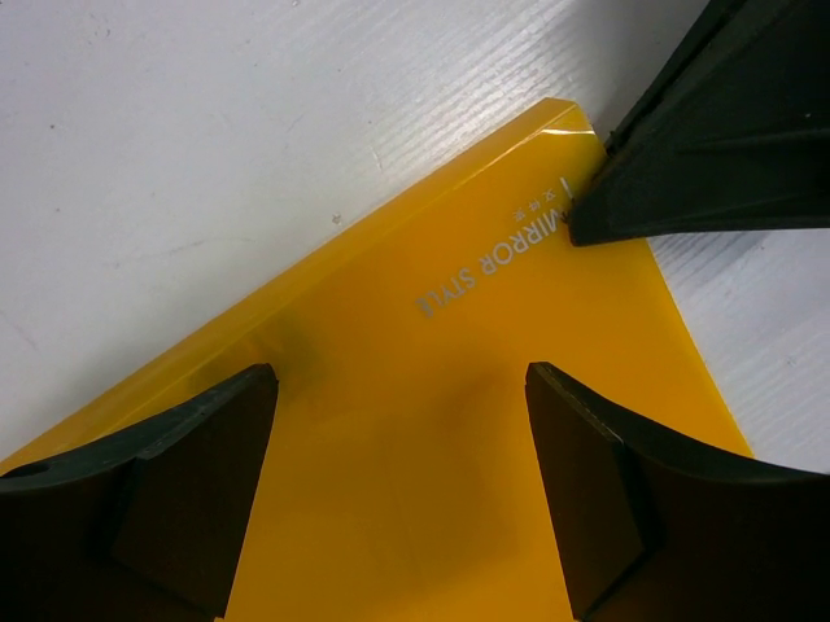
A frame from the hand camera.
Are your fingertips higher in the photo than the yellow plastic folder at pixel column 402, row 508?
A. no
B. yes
B
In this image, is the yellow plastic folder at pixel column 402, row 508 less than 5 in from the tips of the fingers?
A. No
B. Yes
B
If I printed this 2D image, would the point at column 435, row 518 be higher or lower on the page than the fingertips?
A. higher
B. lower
B
